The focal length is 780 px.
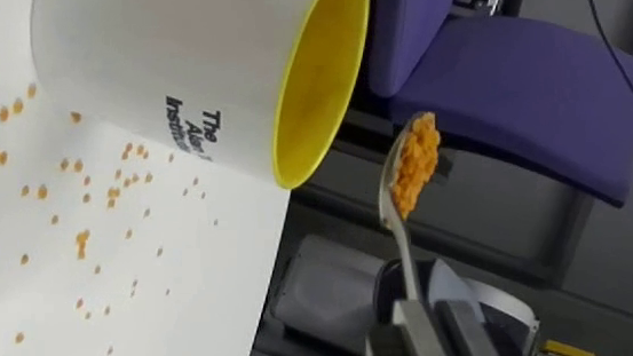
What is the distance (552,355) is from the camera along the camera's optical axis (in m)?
1.860

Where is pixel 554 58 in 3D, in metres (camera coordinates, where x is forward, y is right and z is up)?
(1.659, 0.485, 0.239)

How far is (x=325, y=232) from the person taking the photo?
2.649m

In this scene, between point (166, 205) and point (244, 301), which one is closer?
point (166, 205)

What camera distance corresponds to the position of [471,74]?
1.624m

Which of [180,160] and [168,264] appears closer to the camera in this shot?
[180,160]

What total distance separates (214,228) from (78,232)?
16.7cm

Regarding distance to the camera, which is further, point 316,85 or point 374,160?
point 374,160

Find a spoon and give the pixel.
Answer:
[402,243]

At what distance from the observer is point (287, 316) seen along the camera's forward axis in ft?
6.462

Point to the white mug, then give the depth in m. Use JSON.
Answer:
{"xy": [160, 22], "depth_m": 0.255}

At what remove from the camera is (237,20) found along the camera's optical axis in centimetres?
24.8

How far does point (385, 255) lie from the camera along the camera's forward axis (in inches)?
102.01

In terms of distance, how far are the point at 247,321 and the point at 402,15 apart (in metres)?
0.933

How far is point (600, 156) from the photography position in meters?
1.465

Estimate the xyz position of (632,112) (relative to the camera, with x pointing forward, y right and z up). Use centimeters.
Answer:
(157.8, 61.4, 12.3)

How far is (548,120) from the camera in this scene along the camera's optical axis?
1502 mm

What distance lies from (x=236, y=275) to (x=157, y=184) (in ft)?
0.619

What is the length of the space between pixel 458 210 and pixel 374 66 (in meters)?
1.333
